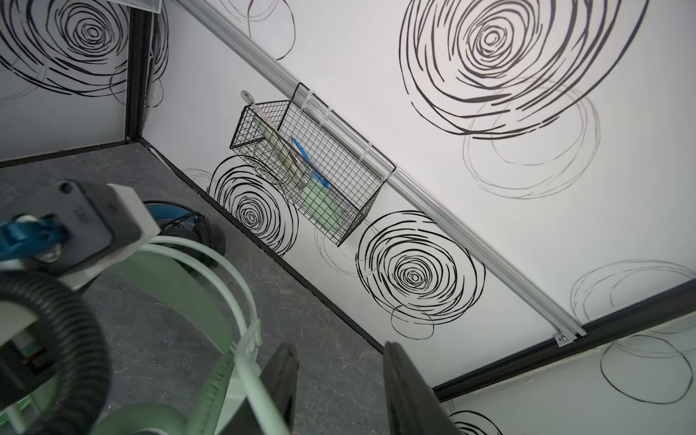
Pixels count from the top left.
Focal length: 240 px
The estimated depth of the spot at pixel <387, 269> from the camera is 66.0 centimeters.
From the lens, the spot at pixel <356, 135> is about 50.7 centimeters away.
From the lens, the spot at pixel <509, 392> is about 59.2 centimeters away.
